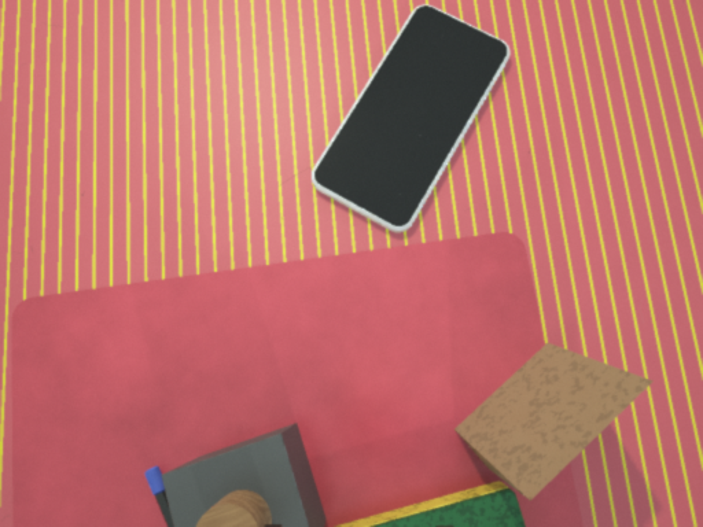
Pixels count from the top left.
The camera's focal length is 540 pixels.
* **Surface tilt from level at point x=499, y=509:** 0 deg
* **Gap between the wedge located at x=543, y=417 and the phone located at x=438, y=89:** 107 mm
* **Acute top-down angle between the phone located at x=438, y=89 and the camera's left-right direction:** 60 deg
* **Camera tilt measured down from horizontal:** 78 deg
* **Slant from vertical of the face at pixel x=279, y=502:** 90 deg
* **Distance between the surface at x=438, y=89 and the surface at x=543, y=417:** 211 mm
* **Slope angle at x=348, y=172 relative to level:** 0 deg
